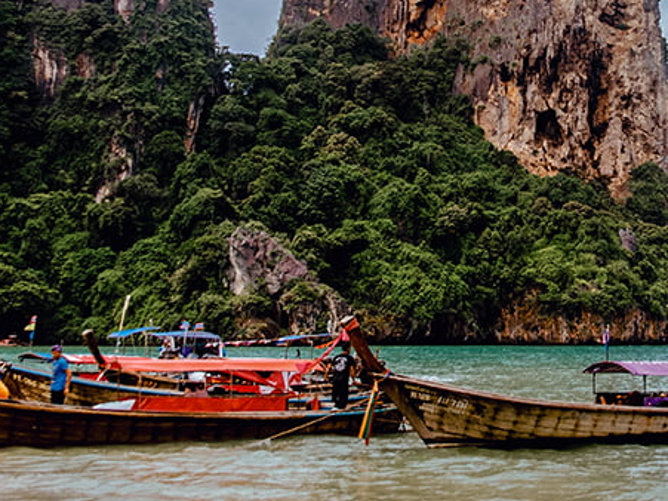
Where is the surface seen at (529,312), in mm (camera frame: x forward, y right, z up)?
(65276, 12139, -3836)

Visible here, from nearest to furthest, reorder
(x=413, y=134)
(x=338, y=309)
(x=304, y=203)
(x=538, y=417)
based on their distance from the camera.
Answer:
(x=538, y=417) → (x=338, y=309) → (x=304, y=203) → (x=413, y=134)

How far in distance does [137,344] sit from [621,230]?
3237 centimetres

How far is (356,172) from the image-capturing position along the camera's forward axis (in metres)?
70.1

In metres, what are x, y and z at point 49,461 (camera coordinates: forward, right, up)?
(16.17, -3.82, -2.86)

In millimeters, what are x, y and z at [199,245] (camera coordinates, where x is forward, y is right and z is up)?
(60576, -7087, 428)

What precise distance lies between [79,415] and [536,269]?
50.4 metres

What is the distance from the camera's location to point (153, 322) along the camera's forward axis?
59.8m

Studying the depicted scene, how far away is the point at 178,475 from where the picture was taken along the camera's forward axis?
48.5 ft

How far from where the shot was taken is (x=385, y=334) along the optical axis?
6048 centimetres

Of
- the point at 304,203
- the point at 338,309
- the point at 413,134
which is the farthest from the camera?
the point at 413,134

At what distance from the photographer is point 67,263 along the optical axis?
224 feet

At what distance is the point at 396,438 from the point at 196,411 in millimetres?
3363

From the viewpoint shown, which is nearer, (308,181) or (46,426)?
(46,426)

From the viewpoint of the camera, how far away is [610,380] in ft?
110

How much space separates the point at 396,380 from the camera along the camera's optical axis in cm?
1638

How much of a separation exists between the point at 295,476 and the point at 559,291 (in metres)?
50.7

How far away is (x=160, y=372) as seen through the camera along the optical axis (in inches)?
1031

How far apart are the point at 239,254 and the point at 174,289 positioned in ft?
16.4

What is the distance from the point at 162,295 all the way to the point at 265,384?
40.8 metres

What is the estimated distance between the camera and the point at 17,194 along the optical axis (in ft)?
258

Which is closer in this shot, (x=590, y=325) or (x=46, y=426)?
(x=46, y=426)
